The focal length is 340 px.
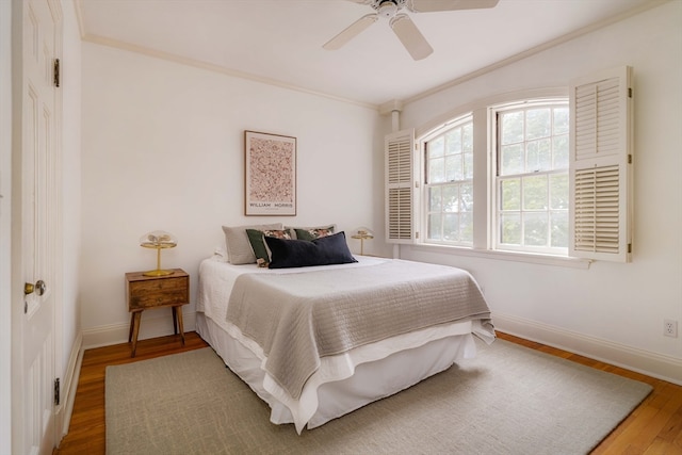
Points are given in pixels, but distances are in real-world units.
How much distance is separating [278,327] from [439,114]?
331cm

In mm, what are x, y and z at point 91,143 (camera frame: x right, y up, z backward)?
(-2158, 727, -2945)

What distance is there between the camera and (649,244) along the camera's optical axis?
2.52m

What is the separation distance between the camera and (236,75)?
3.63 meters

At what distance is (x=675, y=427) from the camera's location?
1.86m

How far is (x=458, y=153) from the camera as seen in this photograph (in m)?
4.03

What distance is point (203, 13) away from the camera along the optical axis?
8.54 ft

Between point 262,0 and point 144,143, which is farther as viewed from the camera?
point 144,143

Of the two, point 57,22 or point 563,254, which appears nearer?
point 57,22

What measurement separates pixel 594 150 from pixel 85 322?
445cm

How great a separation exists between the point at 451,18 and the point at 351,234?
2.67m

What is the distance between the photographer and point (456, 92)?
391 cm

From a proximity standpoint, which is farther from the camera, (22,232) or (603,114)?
(603,114)

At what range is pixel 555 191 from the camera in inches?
124

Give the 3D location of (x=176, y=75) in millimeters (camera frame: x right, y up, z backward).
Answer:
(-1608, 1489, -3332)

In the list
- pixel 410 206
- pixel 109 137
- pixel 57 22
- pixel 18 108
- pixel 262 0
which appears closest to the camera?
pixel 18 108

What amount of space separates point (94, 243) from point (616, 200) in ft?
14.0

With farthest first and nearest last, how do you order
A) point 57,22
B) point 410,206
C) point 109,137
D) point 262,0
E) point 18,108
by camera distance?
point 410,206 → point 109,137 → point 262,0 → point 57,22 → point 18,108

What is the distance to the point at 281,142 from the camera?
12.9 feet

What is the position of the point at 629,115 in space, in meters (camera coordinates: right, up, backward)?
(2.14, 0.83, -2.53)

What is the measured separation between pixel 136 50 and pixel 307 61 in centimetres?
156

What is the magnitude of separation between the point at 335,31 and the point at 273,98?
1.30m

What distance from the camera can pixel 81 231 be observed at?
114 inches
